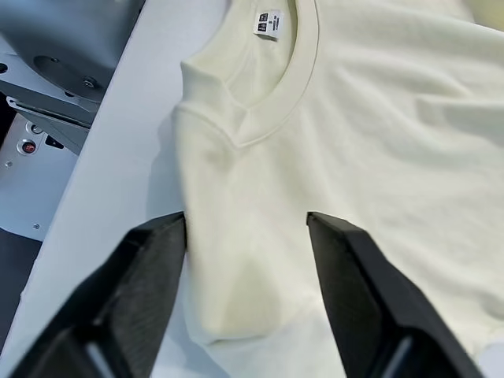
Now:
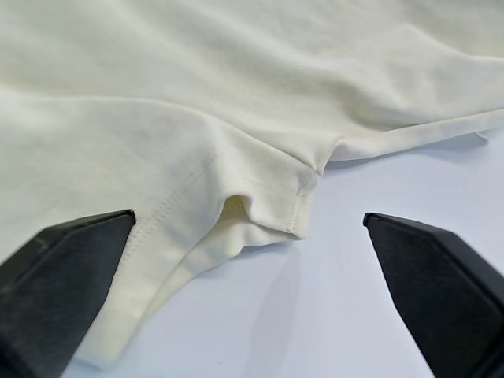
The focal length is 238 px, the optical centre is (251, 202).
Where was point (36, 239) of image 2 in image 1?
on the gripper
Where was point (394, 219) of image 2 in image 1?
on the gripper
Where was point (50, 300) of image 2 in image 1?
on the gripper
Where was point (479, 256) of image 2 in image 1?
on the gripper
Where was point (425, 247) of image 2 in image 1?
on the gripper
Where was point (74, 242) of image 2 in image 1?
on the gripper
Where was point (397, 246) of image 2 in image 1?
on the gripper
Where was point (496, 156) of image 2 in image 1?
out of view
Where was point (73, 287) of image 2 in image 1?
on the gripper
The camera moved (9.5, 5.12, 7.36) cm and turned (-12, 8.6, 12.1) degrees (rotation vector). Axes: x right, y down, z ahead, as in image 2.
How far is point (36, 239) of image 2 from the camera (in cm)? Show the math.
Same point in image 1: it moves with the camera, so can't triangulate
Estimated depth ≈ 6.2 cm
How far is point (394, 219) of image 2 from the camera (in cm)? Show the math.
Same point in image 1: it moves with the camera, so can't triangulate
Estimated depth ≈ 8.3 cm
